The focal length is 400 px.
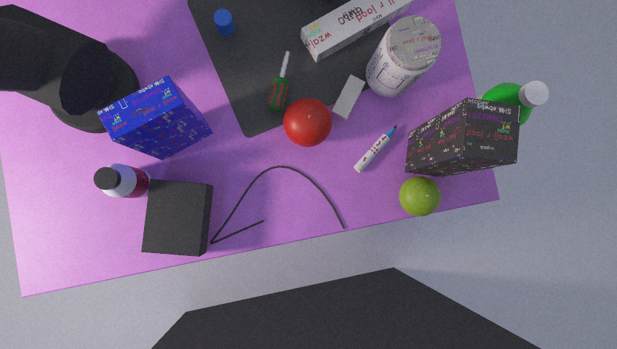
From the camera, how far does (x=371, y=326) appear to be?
3.003ft

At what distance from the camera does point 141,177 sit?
1.924 ft

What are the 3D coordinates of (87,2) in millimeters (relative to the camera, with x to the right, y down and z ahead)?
(-360, -281, 649)

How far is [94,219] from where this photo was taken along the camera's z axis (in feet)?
2.04

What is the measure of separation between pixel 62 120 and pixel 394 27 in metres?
0.50

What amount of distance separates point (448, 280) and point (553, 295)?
42.2 cm

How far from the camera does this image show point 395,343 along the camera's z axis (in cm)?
78.7

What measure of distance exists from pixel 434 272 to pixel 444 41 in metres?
1.07

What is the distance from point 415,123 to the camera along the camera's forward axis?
2.182ft

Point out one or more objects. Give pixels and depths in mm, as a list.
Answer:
- cylinder (224, 22): 620 mm
- block (348, 97): 644 mm
- box (465, 139): 448 mm
- screwdriver (279, 88): 628 mm

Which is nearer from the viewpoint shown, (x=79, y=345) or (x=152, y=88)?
(x=152, y=88)

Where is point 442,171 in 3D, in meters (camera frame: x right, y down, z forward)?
(0.199, -0.005, 0.589)

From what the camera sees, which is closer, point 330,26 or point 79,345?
point 330,26

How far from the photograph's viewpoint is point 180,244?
0.57 meters

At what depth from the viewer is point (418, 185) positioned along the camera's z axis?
60.2 cm

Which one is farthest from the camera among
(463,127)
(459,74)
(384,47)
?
(459,74)

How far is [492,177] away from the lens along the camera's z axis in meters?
0.67

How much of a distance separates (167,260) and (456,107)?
47.5 centimetres
